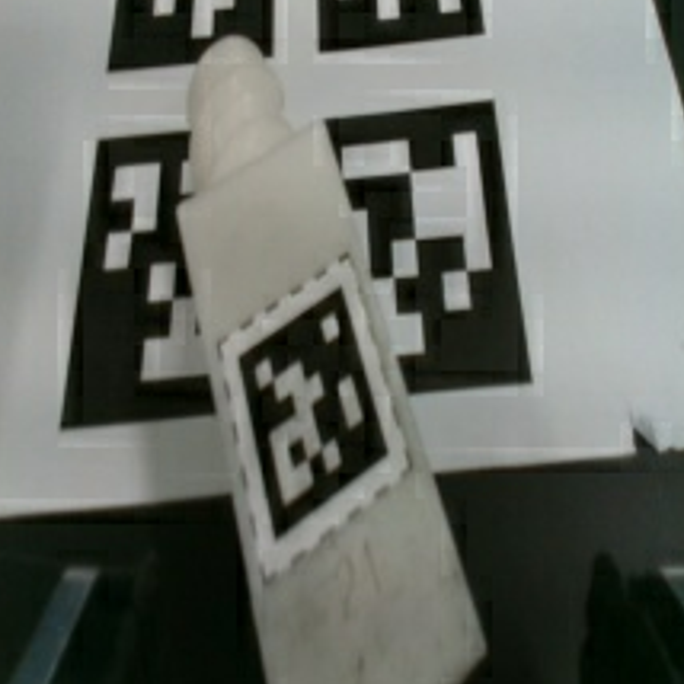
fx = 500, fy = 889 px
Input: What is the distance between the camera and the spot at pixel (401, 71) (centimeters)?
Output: Approx. 14.3 cm
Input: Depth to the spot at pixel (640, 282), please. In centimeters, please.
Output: Approx. 12.3 cm
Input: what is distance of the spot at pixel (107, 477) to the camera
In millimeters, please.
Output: Approx. 114 mm
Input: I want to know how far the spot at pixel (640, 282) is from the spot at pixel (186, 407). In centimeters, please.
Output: Approx. 11.0 cm
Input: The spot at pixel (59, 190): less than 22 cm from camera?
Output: Yep
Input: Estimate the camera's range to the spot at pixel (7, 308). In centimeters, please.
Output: Approx. 12.7 cm
